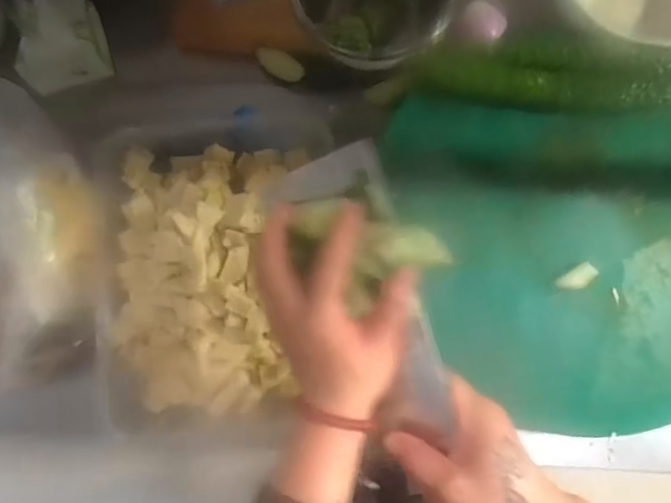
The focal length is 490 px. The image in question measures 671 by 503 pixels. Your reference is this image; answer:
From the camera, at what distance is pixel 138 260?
49.9cm

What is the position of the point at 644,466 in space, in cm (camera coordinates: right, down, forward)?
(31.6, 22.0, 49.9)

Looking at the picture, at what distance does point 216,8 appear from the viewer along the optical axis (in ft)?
2.042

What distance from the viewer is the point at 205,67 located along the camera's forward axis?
62.4cm

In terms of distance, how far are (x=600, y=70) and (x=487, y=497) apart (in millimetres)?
411

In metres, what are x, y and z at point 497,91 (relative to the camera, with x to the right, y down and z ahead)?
(0.165, -0.163, 0.497)

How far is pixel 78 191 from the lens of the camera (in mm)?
505

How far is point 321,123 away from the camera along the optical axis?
0.513 metres

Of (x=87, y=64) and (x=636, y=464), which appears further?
(x=87, y=64)

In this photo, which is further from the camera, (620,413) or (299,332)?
(620,413)

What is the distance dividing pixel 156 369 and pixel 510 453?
1.137ft

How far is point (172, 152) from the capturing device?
549 mm

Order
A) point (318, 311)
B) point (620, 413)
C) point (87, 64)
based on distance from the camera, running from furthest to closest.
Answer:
point (87, 64) > point (620, 413) > point (318, 311)

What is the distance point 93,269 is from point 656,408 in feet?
1.870

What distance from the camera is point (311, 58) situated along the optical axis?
643mm

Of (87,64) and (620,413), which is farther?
(87,64)

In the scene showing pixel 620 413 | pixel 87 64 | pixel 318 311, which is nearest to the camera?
pixel 318 311

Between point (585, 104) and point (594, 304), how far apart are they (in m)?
0.197

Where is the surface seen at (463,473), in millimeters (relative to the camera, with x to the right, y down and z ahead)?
(83, 143, 315)

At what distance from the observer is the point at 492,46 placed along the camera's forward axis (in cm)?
50.7

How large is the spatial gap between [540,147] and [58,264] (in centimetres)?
49.2

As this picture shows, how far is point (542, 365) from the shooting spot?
47.3 centimetres

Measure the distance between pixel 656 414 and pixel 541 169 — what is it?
0.257 meters
